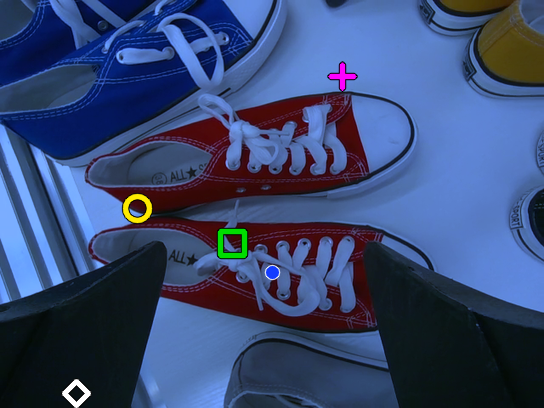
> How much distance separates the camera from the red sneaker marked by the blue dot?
About 231 mm
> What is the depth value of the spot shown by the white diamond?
About 82 mm
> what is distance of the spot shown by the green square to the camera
About 235 mm
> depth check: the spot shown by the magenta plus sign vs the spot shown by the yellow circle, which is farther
The spot shown by the magenta plus sign
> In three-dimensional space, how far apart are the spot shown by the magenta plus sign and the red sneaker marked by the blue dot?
About 196 mm
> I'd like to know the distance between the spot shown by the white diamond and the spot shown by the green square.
About 156 mm
